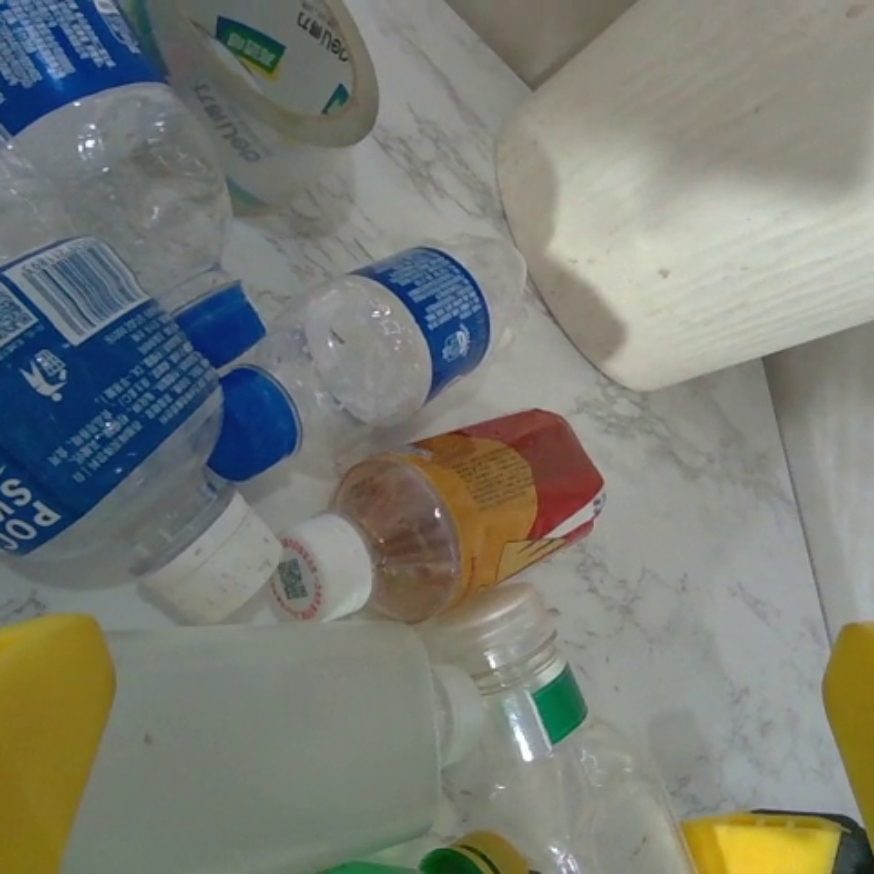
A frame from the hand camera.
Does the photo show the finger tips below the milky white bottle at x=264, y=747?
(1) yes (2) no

2

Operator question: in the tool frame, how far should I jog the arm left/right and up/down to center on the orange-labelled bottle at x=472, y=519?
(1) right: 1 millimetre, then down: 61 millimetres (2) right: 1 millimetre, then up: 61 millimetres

1

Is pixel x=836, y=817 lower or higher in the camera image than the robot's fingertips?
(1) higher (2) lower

2

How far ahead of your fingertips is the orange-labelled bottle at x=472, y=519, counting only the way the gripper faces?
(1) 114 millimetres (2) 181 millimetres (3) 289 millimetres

1

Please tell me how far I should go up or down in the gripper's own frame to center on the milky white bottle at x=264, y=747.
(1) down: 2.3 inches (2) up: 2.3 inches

1

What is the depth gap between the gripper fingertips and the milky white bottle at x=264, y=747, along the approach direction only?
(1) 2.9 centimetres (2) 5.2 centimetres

1

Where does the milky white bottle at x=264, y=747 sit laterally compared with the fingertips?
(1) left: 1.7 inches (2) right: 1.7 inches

1

